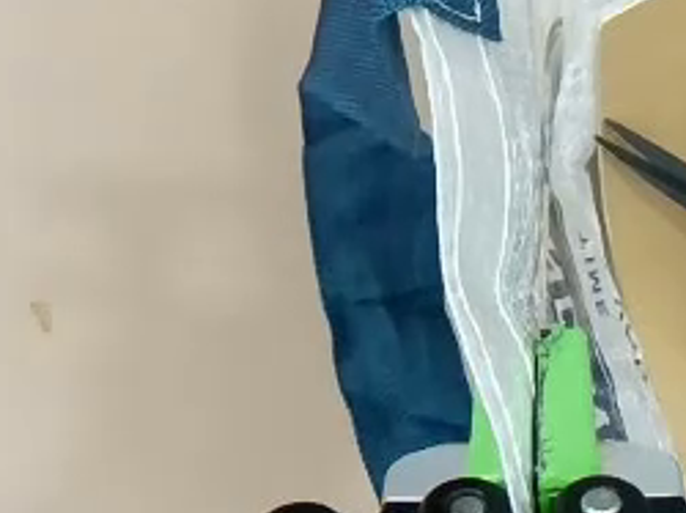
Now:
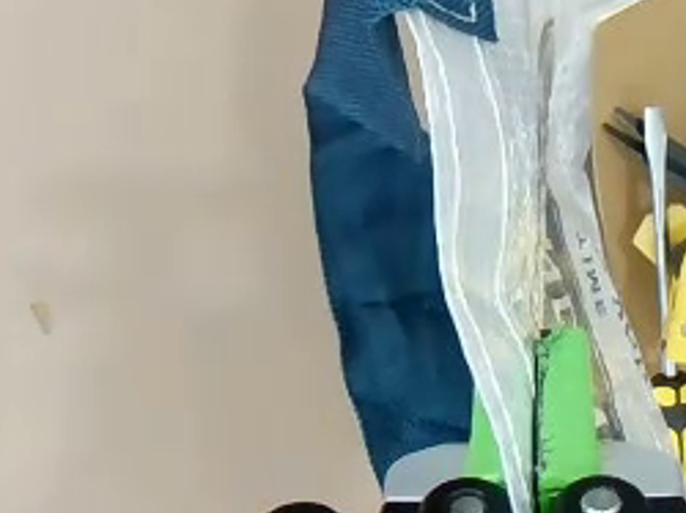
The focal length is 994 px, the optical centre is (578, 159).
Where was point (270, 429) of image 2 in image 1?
[269, 431]
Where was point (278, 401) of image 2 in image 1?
[277, 403]
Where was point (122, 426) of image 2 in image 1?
[120, 428]
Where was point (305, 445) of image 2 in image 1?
[304, 447]
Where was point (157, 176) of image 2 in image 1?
[156, 178]
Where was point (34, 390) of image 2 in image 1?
[32, 392]
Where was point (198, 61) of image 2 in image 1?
[197, 62]
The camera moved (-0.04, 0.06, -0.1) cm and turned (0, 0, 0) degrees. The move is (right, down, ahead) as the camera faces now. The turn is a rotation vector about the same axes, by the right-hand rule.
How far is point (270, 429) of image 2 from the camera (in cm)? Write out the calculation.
Match in image 1: (269, 431)
Lens distortion: too large to triangulate
Estimated depth ≈ 35.8 cm
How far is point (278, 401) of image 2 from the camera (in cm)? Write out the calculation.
Match in image 1: (277, 403)
Lens distortion: too large to triangulate
Estimated depth ≈ 36.0 cm
